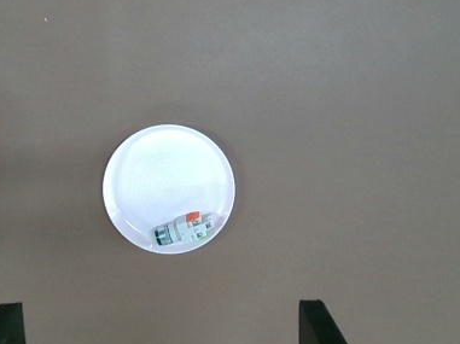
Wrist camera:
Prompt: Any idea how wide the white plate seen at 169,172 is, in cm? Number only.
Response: 18.5

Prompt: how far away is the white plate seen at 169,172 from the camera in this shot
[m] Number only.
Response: 0.665

